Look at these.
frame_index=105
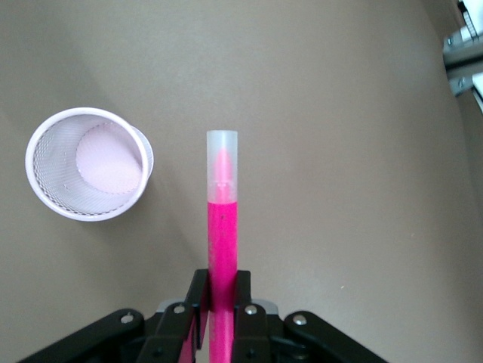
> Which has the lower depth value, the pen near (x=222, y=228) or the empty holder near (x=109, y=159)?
the pen
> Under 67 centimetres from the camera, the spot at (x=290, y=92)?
yes
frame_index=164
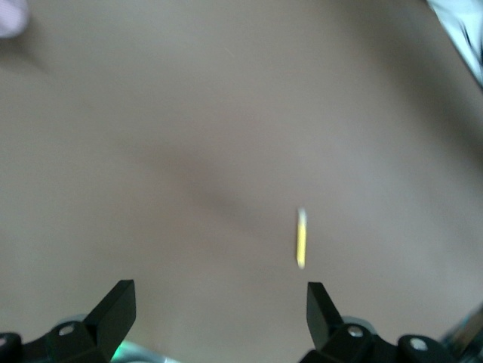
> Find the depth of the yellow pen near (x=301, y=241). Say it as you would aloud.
sixty-five centimetres
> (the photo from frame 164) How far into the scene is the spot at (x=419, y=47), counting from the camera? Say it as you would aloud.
fifty-five centimetres
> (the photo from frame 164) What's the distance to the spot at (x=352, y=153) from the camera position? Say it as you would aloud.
sixty centimetres
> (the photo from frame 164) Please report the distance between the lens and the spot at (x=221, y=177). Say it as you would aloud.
fifty-seven centimetres
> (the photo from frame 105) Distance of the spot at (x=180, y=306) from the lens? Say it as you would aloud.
twelve centimetres
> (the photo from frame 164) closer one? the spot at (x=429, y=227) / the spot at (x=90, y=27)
the spot at (x=90, y=27)
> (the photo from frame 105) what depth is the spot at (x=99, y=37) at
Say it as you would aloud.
thirty-one centimetres
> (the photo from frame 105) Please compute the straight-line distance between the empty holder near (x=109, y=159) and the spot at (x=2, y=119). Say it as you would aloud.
eleven centimetres
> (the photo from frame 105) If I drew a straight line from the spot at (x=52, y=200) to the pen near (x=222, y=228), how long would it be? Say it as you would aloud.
seventeen centimetres
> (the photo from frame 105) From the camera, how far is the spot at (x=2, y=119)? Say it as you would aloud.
twenty-nine centimetres
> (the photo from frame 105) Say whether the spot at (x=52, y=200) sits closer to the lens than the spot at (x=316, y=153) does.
yes
